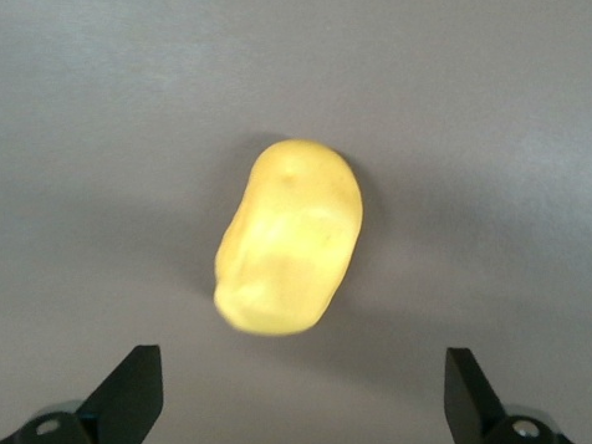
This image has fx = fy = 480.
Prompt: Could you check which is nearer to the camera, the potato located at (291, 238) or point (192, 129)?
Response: The potato located at (291, 238).

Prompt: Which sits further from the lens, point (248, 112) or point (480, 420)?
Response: Point (248, 112).

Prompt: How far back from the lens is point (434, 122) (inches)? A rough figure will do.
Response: Approx. 9 inches.

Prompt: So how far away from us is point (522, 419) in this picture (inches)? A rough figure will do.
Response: Approx. 4 inches.

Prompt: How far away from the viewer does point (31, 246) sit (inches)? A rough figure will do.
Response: Approx. 10 inches.

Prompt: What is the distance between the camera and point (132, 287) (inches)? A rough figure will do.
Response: Approx. 10 inches.

